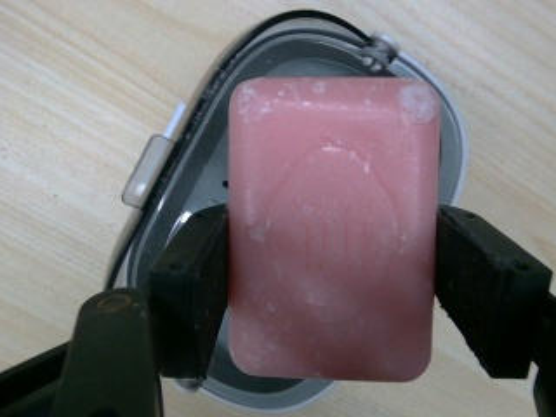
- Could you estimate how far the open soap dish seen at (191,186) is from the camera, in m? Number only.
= 0.128
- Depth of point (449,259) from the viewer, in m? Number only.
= 0.082
